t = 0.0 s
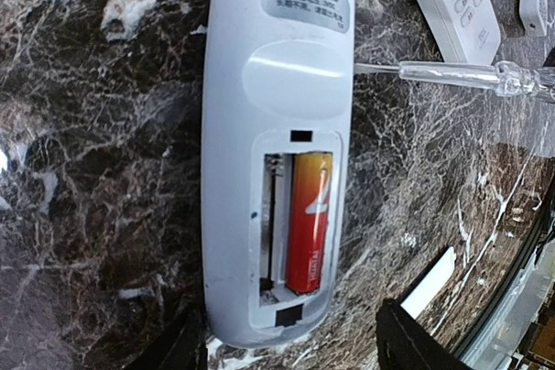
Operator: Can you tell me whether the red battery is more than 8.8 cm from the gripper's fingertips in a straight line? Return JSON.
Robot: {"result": false}
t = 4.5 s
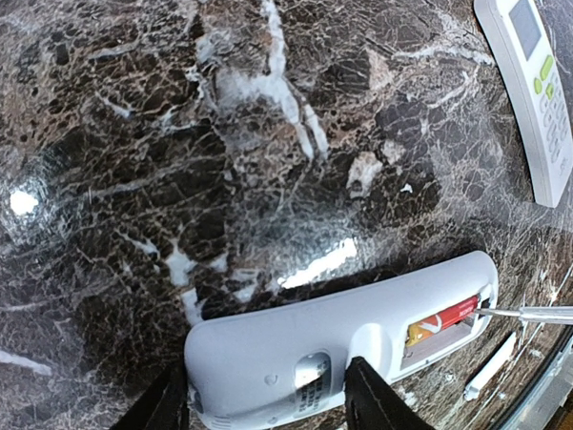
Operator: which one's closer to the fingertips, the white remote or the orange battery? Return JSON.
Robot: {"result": "orange battery"}
